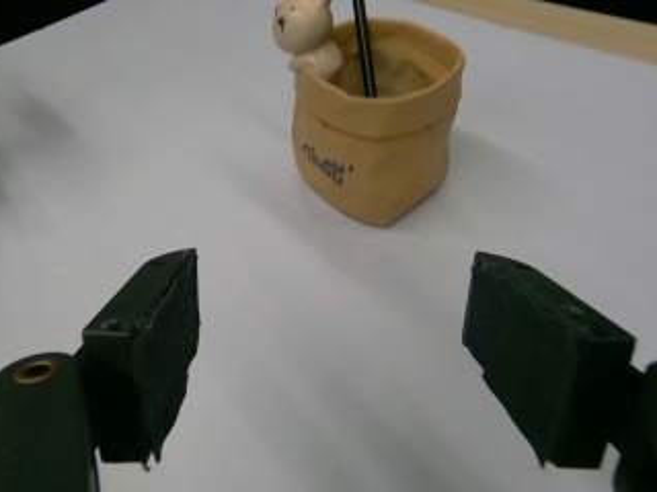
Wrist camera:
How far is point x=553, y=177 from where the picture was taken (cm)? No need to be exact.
Estimated at 26cm.
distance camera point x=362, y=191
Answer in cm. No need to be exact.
It's about 22cm away.
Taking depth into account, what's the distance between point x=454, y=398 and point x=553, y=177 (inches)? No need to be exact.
It comes to 6in.
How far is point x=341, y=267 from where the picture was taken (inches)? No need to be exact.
That's 9in.
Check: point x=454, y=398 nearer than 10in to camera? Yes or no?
Yes.
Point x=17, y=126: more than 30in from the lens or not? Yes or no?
No.
